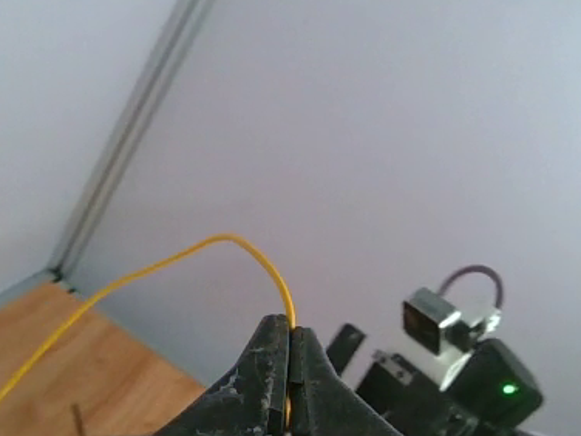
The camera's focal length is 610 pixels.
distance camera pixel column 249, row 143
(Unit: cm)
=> 89.9 cm
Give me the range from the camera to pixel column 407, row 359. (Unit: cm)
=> 50.5 cm
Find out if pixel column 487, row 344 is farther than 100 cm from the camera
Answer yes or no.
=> No
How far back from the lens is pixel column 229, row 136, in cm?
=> 90.3 cm
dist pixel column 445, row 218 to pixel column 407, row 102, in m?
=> 0.171 m
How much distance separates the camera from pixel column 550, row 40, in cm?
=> 77.6 cm
